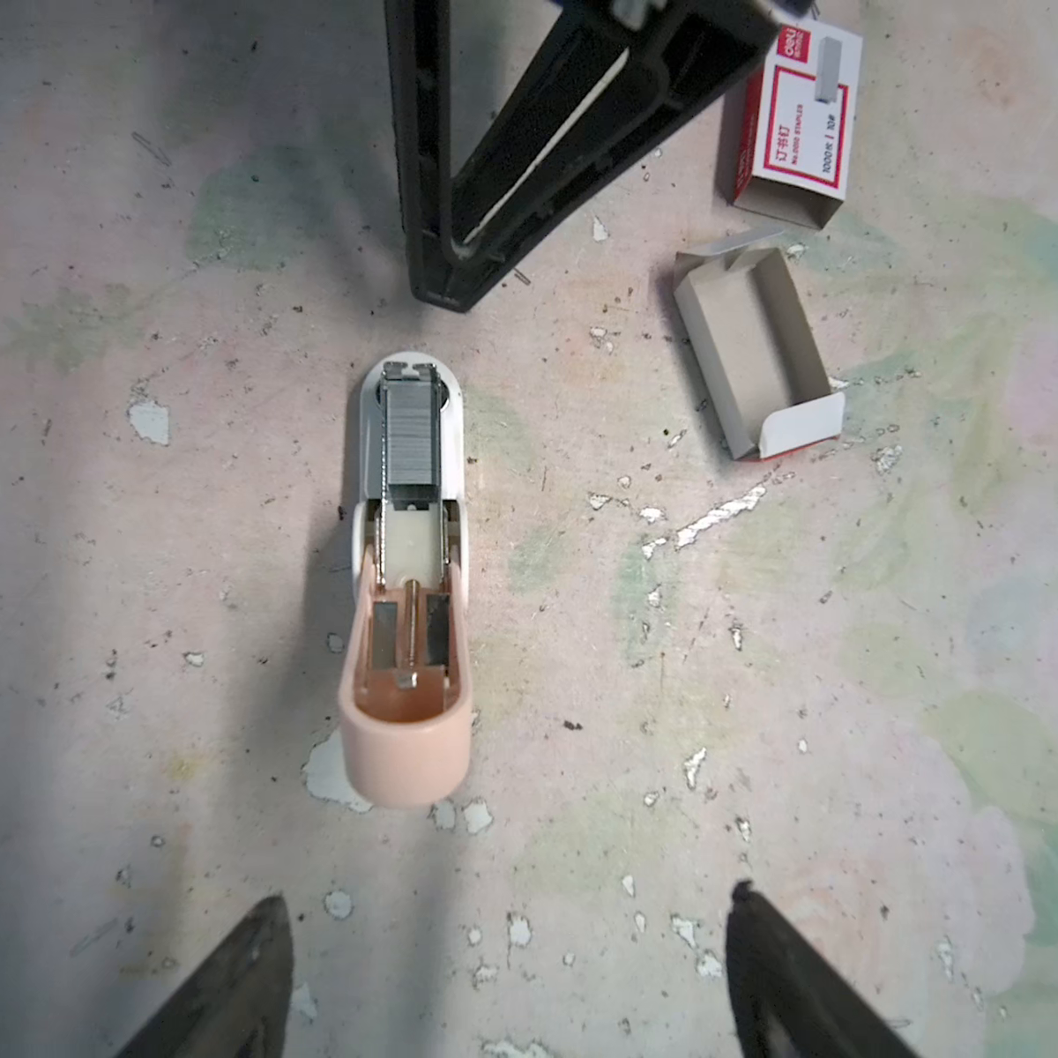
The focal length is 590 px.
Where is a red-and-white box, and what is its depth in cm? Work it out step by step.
Location: (801, 93)
Edges: (744, 114), (852, 127)
Apparent size = √((852 − 744)² + (127 − 114)²) = 109 px
Real size ≈ 3.2 cm
Distance from the camera = focal length × real size / apparent size = 590 × 3.2 / 109 = 17.3 cm
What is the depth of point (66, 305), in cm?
15.8
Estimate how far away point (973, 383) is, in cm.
19.0
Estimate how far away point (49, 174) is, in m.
0.160
